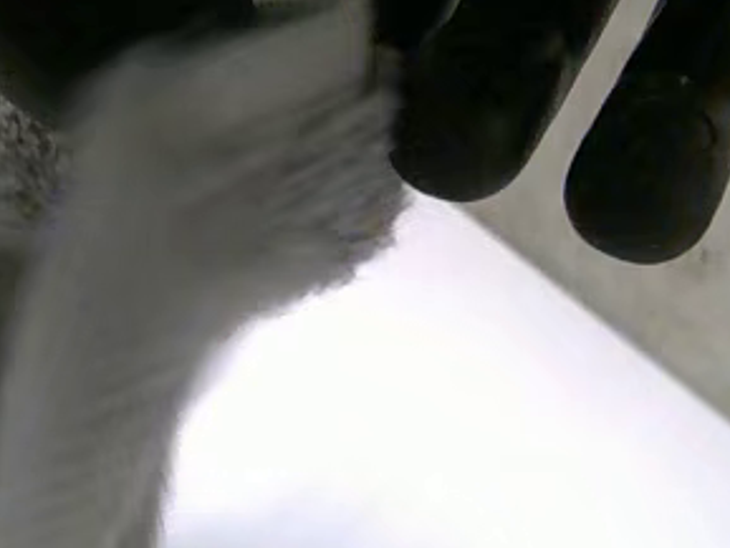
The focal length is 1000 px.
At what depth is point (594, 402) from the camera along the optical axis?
59.4 cm

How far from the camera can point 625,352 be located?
654mm

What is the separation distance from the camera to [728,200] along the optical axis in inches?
24.94

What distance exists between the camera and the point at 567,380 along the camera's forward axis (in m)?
0.597

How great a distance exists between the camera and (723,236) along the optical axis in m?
0.638

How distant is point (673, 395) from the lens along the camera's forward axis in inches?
25.05

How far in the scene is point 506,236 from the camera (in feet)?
2.333
